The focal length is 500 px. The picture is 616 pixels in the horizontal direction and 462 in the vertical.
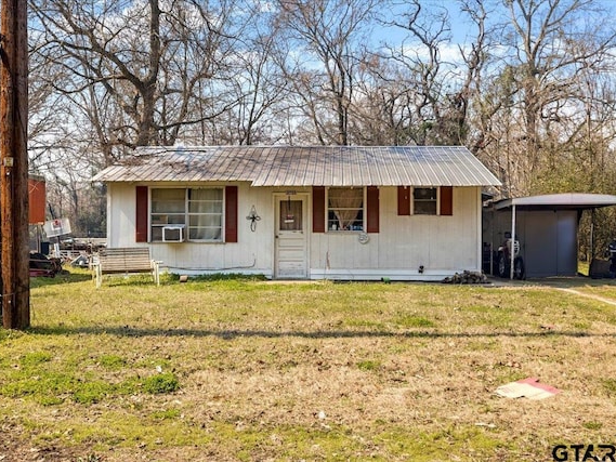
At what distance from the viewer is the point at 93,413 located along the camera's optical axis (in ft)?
11.9

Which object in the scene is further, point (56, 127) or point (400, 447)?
point (56, 127)

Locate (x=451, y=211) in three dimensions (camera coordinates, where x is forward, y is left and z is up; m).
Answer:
(11.68, -3.32, 0.45)

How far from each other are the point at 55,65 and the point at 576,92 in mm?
18486

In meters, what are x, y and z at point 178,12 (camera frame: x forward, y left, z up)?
(16.31, 4.24, 7.13)

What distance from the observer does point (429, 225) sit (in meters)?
11.7

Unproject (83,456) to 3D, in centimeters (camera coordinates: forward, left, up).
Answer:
(296, 133, -134)

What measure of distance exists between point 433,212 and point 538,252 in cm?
342

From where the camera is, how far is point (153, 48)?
1853 cm

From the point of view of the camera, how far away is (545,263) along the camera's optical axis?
13.1m

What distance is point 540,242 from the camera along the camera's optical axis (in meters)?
13.1

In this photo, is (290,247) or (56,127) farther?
(56,127)

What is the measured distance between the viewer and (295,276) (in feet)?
39.5

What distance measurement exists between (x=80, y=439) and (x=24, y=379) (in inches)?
60.0

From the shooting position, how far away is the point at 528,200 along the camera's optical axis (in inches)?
439

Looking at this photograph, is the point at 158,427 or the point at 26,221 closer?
the point at 158,427

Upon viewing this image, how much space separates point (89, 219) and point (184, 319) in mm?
31974

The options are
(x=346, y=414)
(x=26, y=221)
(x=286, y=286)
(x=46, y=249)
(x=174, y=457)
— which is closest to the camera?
(x=174, y=457)

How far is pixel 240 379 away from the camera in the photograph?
14.5 ft

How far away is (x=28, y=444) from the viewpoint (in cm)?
313

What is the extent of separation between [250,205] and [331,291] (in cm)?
355

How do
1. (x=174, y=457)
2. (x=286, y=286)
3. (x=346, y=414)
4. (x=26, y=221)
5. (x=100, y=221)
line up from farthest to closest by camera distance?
1. (x=100, y=221)
2. (x=286, y=286)
3. (x=26, y=221)
4. (x=346, y=414)
5. (x=174, y=457)

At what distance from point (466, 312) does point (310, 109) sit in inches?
766
